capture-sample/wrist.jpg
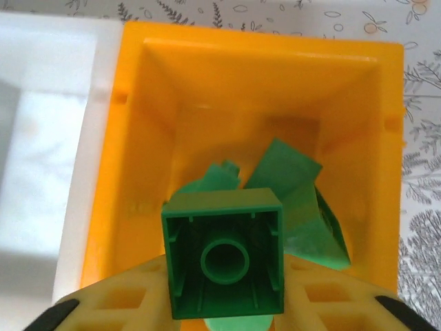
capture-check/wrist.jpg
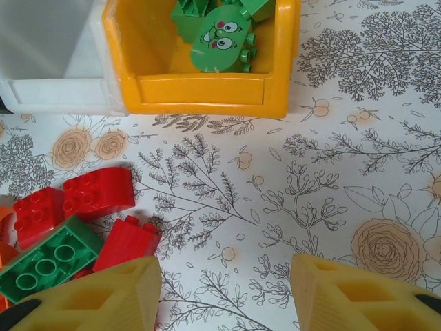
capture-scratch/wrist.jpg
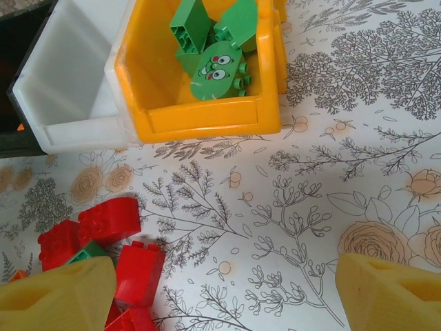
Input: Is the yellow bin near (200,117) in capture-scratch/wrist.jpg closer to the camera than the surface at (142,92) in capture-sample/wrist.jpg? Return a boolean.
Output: False
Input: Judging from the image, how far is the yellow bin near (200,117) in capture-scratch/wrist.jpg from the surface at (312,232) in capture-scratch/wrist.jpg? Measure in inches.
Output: 5
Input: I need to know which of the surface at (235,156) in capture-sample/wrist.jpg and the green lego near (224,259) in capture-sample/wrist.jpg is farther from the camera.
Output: surface at (235,156) in capture-sample/wrist.jpg
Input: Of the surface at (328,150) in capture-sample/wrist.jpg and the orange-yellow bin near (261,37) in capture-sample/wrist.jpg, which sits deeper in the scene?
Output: surface at (328,150) in capture-sample/wrist.jpg
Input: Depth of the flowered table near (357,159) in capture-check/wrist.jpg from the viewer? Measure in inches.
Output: 7
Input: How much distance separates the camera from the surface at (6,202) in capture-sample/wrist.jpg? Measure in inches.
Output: 7
